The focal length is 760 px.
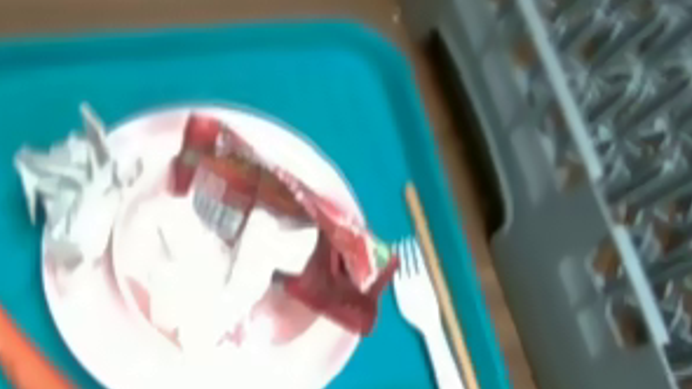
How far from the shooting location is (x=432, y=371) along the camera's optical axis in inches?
18.08

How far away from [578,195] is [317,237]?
158 millimetres

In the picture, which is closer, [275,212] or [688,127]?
[275,212]

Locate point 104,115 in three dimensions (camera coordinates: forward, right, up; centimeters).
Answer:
(45.2, -14.4, 4.6)

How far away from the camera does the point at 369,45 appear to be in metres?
0.527

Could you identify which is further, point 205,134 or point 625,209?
point 625,209

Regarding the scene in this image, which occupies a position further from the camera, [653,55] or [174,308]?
[653,55]

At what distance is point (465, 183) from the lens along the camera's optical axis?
0.525 m

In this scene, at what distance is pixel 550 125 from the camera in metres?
0.460

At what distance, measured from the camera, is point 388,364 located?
0.451m

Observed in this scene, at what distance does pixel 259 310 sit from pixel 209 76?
0.546 feet

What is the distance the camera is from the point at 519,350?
1.610ft

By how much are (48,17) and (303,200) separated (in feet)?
0.711

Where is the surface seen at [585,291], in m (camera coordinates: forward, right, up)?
(0.443, 0.136, -0.057)

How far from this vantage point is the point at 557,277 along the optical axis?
0.460 m

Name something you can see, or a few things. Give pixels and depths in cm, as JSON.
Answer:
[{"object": "plate", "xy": [219, 387], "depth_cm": 39.2}]

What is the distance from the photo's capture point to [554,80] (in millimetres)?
449

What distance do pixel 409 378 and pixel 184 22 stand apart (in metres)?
0.268
